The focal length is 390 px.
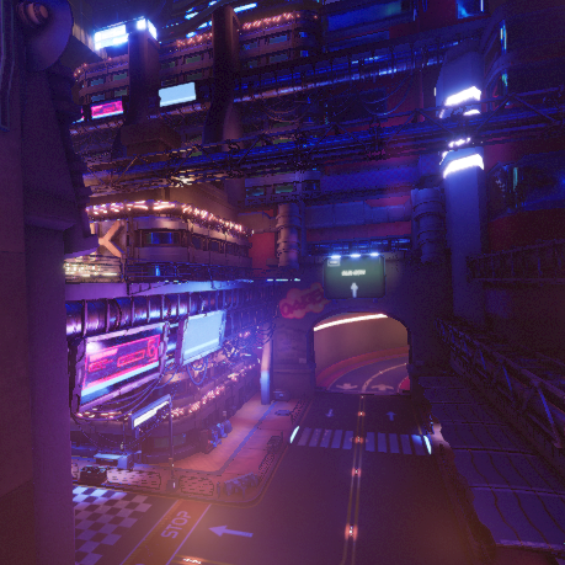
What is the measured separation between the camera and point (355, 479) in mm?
31683

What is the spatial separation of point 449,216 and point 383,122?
21.0 meters

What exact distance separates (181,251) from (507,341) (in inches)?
1058

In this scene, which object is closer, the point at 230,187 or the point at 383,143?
the point at 383,143

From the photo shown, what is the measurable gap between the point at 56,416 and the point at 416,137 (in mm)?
24477

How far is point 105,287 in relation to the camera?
56.1 feet

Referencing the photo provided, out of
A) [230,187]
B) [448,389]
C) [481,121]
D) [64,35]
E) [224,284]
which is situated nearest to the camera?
[64,35]

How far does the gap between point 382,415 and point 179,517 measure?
2704 centimetres

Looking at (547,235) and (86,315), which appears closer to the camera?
(86,315)

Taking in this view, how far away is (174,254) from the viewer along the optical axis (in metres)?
34.8

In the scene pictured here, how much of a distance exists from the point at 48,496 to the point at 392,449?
3142 centimetres

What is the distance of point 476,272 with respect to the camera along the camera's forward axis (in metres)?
46.0

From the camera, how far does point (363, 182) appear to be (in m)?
60.7

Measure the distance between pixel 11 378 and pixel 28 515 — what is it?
382 centimetres

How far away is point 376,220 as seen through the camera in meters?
52.5

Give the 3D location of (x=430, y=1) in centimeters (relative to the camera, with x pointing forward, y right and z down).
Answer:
(5460, 1959, -3784)

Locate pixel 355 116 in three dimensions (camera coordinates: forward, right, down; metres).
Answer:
(61.79, 10.92, -25.74)

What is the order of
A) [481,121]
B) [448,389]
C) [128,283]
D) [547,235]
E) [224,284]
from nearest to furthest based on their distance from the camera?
[128,283], [481,121], [224,284], [448,389], [547,235]

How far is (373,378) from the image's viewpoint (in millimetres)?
63475

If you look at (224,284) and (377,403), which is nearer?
(224,284)

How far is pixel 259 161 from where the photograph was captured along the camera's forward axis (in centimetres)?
2858

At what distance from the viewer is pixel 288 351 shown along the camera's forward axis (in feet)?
175

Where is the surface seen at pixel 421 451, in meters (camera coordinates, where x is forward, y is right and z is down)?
(36.80, 12.26, 15.07)
